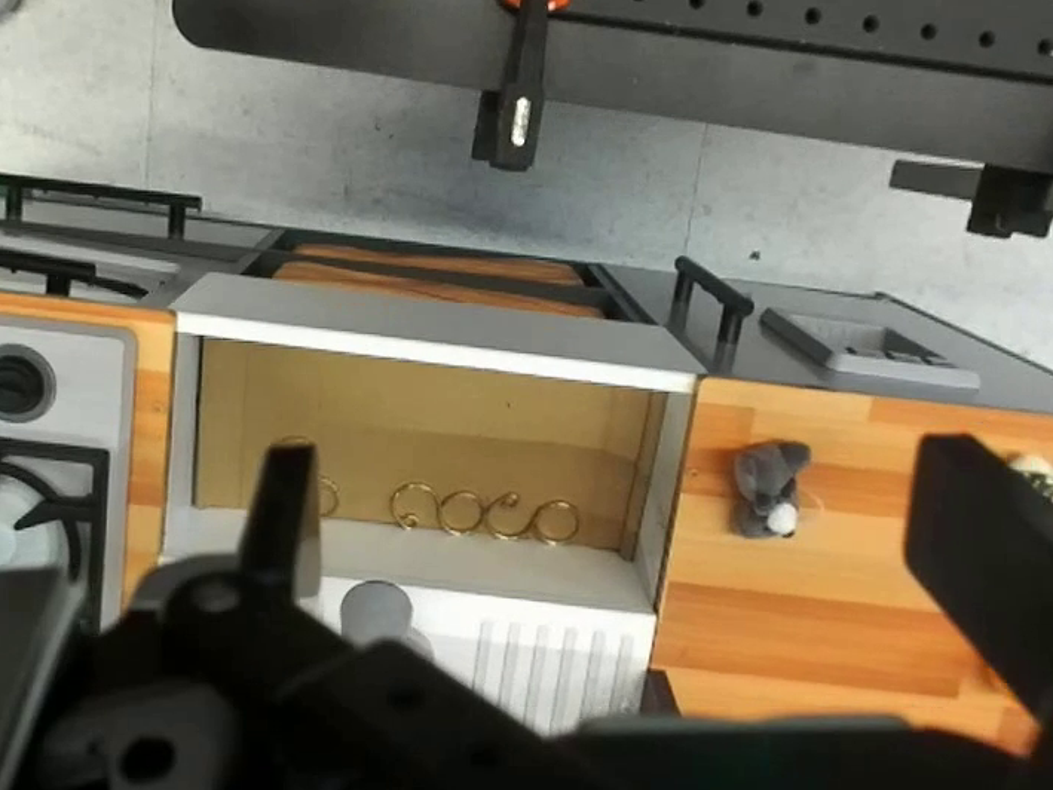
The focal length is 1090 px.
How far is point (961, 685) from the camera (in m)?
0.71
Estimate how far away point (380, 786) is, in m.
0.08
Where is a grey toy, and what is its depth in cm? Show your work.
Pixel: (770, 464)
Edge pixels: (772, 441), (772, 535)
Size in pixels = 535 − 441 = 94 px
Physical size ≈ 6.0 cm
Distance = focal length × physical size / size in pixels = 1090 × 6.0 / 94 = 69.6 cm
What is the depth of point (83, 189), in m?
1.13
